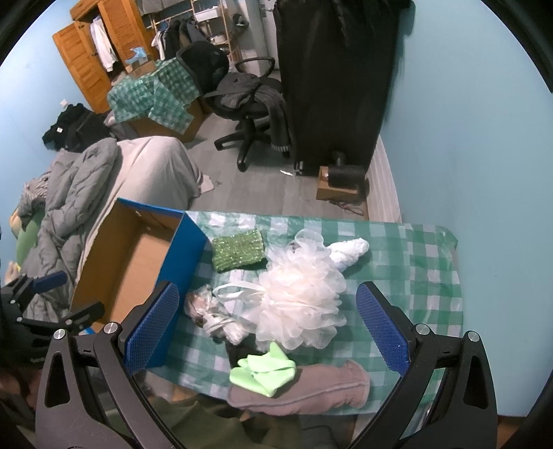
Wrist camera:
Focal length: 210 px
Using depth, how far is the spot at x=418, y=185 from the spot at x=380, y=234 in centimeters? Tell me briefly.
roughly 40.1 centimetres
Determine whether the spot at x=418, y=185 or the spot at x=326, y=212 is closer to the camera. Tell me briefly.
Going with the spot at x=418, y=185.
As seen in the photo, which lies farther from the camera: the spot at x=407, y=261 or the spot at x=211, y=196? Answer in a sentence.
The spot at x=211, y=196 is farther.
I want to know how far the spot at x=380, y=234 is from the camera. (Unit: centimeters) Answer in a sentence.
I'd estimate 44.5 centimetres.
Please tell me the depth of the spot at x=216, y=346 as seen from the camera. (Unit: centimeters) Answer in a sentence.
It's roughly 35.1 centimetres from the lens.
